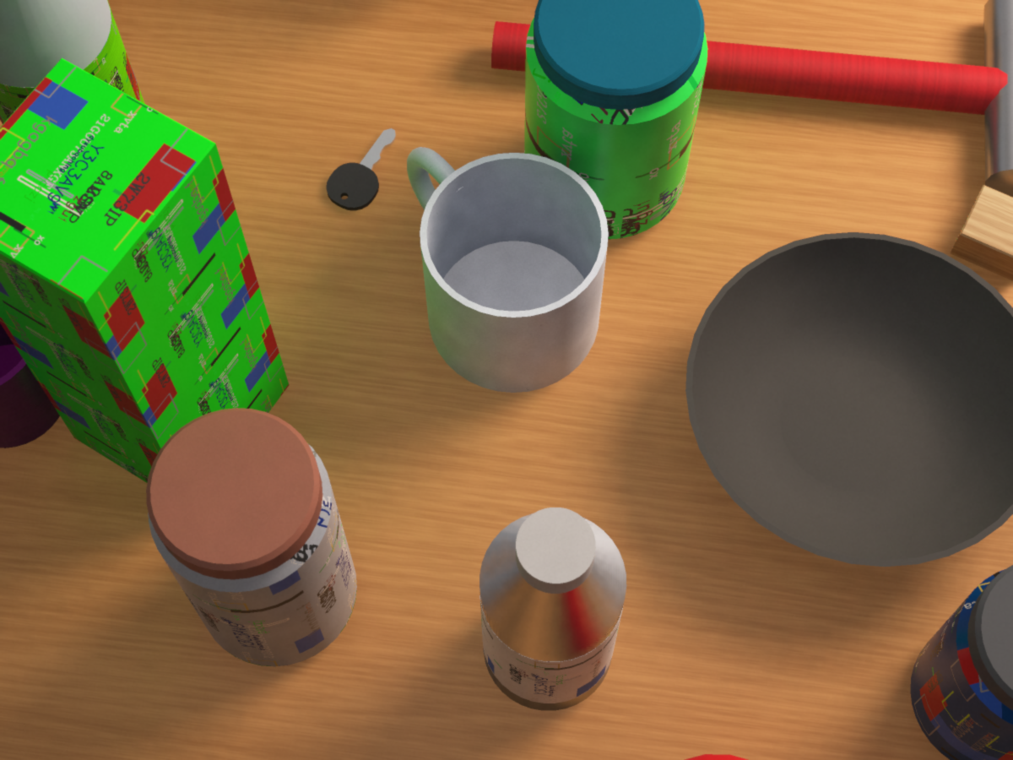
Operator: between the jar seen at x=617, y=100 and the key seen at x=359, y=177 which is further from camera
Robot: I think the key.
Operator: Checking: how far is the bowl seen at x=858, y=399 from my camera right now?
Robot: 78.8 centimetres or so.
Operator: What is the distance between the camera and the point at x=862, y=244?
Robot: Maybe 78.4 centimetres.
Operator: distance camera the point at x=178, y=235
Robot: That's 60.8 centimetres.
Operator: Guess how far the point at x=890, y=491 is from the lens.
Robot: Roughly 76.8 centimetres.
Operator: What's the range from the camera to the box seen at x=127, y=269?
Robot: That's 58.5 centimetres.
